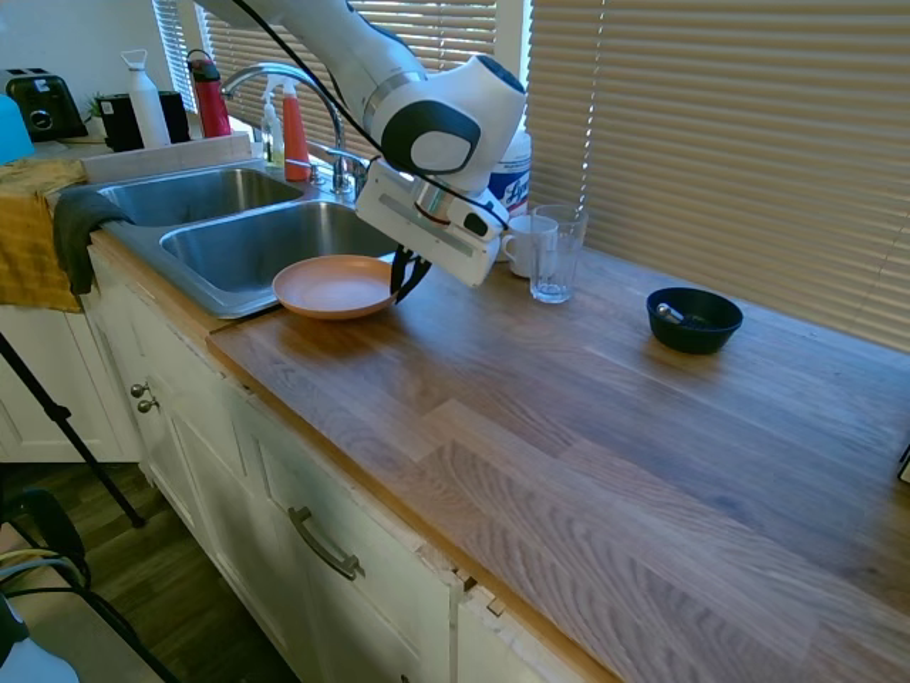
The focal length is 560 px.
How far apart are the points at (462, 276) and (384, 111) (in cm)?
24.5
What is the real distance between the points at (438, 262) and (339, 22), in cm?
29.5
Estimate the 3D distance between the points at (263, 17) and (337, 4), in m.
0.152
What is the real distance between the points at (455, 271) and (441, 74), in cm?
24.4
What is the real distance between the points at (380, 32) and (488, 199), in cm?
22.0
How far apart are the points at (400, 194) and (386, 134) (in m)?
0.155
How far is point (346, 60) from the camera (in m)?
0.594
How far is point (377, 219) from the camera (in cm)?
74.2
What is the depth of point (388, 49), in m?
0.593
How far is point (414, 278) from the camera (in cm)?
77.7
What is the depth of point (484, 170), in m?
0.649
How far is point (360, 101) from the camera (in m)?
0.585
